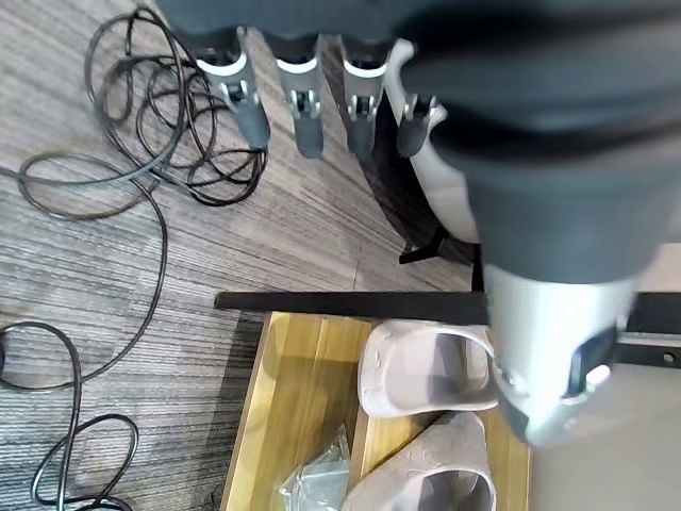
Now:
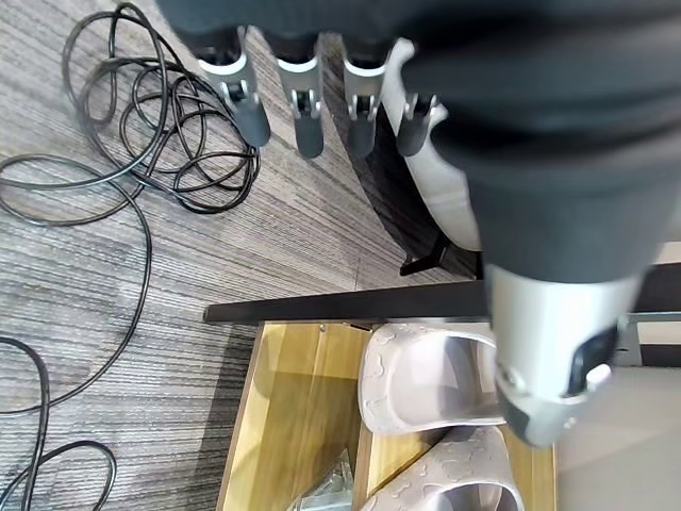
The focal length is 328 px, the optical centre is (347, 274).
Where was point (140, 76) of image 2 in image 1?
[156, 73]
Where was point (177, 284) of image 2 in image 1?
[190, 273]
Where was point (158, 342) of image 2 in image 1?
[173, 325]
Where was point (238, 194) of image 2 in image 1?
[247, 187]
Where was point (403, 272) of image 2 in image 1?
[403, 260]
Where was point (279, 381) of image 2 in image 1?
[284, 364]
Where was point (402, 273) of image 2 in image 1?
[402, 261]
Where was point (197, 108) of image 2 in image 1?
[208, 103]
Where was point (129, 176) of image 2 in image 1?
[146, 172]
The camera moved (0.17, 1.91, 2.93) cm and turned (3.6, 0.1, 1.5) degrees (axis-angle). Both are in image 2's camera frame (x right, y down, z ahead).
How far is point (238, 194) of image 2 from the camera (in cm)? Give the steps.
Same point in image 1: (247, 187)
Lens distortion: small
Corrected for the turn = (247, 187) rotated by (-3.6, -0.1, -1.5) degrees = (246, 211)
Shift in y = 211 - 194 = 17 px
Pixels from centre = 211 - 274 = -63 px
Depth = (focal length · move down - pixels from centre · move ahead) / shift = (328 · 1.91 - (-63) · 2.93) / 17 = (626.48 - (-184.59)) / 17 = 811.07 / 17 = 47.7 cm
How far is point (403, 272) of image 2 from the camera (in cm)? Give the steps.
Same point in image 1: (403, 260)
Lens distortion: small
Corrected for the turn = (403, 260) rotated by (-3.6, -0.1, -1.5) degrees = (402, 279)
Shift in y = 279 - 272 = 7 px, too small to triangulate
Depth by eye ≈ 78.1 cm
